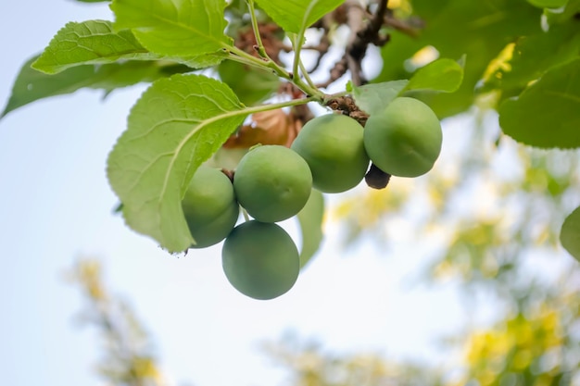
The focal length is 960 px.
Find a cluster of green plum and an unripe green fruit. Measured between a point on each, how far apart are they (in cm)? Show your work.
Cluster of green plum: at (294, 184), depth ~ 35.5 cm
Unripe green fruit: at (209, 206), depth ~ 35.2 cm
Gap in the image plane ~ 3.2 cm
Depth gap = 35.5 - 35.2 = 0.3 cm
Distance = sqrt(gap in the image plane**2 + depth gap**2) = sqrt(3.2**2 + 0.3**2) = 3.2 cm
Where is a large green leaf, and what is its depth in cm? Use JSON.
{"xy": [105, 48], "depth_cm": 37.4}
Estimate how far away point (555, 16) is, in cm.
46.1
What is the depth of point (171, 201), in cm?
33.4
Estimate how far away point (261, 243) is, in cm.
36.7
